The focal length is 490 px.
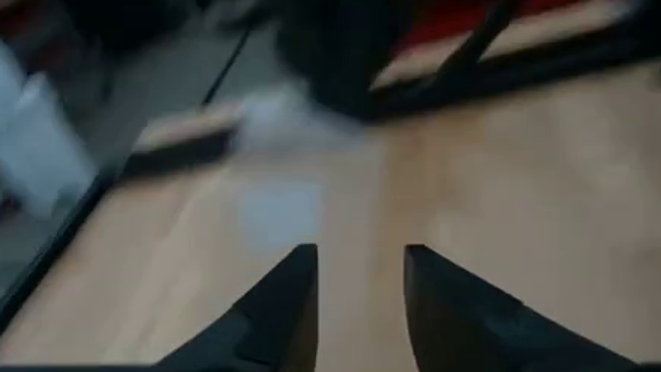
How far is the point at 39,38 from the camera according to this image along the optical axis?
11.690 feet

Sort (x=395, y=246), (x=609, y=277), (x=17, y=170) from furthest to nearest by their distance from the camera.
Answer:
(x=17, y=170) → (x=395, y=246) → (x=609, y=277)

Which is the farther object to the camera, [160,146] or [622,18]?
[160,146]

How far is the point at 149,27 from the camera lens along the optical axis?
446.5 cm

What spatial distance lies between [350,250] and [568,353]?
0.383 metres

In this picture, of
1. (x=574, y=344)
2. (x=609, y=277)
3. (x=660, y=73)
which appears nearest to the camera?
(x=574, y=344)

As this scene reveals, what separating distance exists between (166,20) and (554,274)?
482.9 centimetres

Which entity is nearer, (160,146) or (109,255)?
(109,255)

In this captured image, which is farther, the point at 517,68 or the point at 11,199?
the point at 11,199

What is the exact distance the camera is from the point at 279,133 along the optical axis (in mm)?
666

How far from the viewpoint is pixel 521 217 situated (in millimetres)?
404

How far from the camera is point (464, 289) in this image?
8.2 centimetres

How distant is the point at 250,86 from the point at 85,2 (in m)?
2.140

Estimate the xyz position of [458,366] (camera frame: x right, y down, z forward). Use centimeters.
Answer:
(2.0, 2.8, 7.6)

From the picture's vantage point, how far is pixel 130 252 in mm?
566

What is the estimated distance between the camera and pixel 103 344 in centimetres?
45.6

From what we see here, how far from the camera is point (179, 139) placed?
2.443 feet

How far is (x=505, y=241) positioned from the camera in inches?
15.35

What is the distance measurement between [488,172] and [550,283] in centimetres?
14.2

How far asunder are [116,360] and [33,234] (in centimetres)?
244.3

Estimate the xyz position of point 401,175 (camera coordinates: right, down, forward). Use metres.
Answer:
(0.073, -0.011, 0.504)

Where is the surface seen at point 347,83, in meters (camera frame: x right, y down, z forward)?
(0.008, -0.049, 0.231)

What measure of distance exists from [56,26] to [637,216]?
14.031 ft
